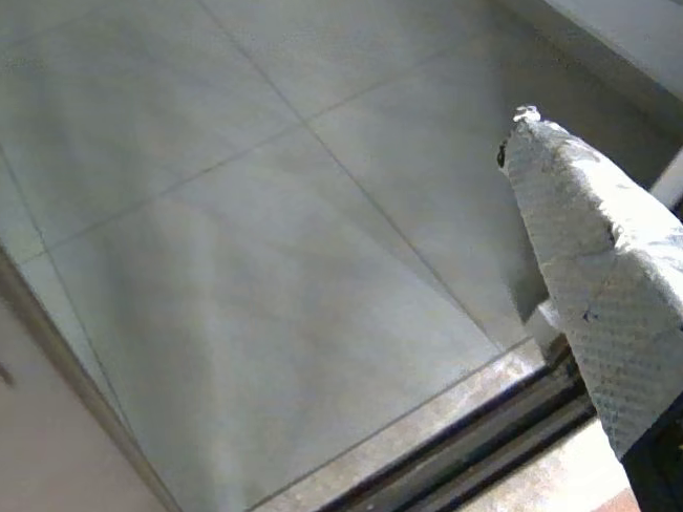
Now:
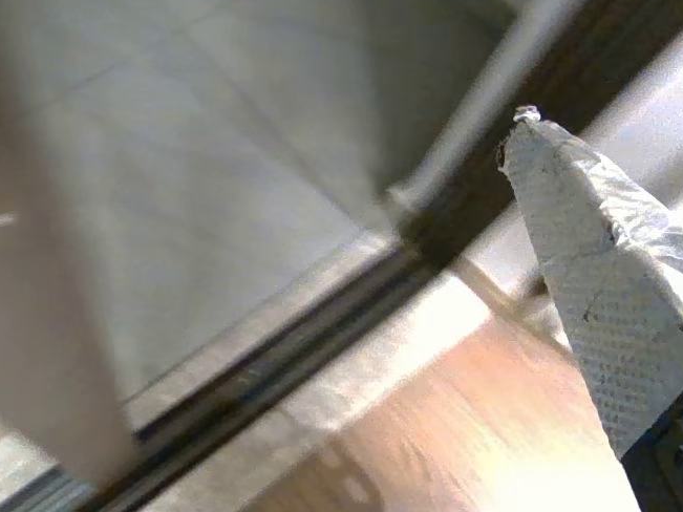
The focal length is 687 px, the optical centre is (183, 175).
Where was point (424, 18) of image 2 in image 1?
[576, 112]
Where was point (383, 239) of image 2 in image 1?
[529, 363]
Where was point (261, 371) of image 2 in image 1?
[380, 509]
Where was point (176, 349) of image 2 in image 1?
[284, 472]
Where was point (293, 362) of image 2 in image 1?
[418, 502]
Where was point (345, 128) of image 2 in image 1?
[483, 232]
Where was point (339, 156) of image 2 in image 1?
[476, 263]
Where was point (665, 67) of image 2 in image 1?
out of view
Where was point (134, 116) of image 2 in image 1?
[250, 211]
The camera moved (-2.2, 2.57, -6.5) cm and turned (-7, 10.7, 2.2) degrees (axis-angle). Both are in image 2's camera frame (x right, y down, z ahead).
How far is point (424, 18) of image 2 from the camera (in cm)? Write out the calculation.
In image 1: (576, 112)
Lens distortion: small
Corrected for the turn = (576, 112) rotated by (7, -10.7, -2.2) degrees = (422, 23)
Disparity in y = 23 - 18 = 5 px, too small to triangulate
Depth ~ 163.9 cm
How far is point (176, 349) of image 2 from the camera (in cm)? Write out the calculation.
In image 1: (284, 472)
Lens distortion: small
Corrected for the turn = (284, 472) rotated by (7, -10.7, -2.2) degrees = (162, 373)
Disparity in y = 373 - 349 = 24 px
Pixels from centre = 373 - 175 = 198 px
Depth = (focal length * move down - pixels from centre * move ahead) / disparity = (687 * 2.57 - 198 * (-6.5)) / 24 = (1765.59 - (-1287)) / 24 = 3052.59 / 24 = 127.2 cm
